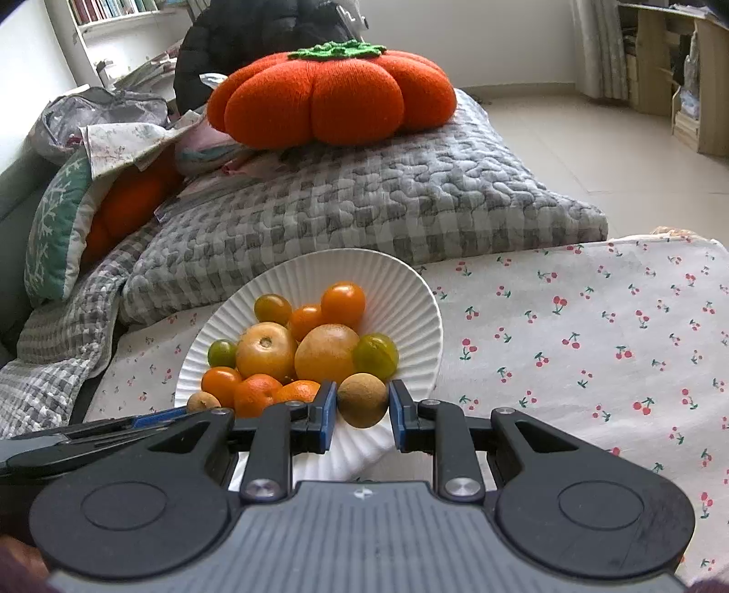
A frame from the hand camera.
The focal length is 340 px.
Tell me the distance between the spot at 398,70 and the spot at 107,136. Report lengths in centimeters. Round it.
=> 53
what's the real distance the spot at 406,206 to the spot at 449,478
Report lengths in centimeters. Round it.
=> 28
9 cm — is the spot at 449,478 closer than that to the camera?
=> Yes.
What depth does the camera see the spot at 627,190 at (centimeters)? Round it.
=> 85
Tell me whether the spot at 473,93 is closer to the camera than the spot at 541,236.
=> No.
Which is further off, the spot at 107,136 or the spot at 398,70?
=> spot at 107,136
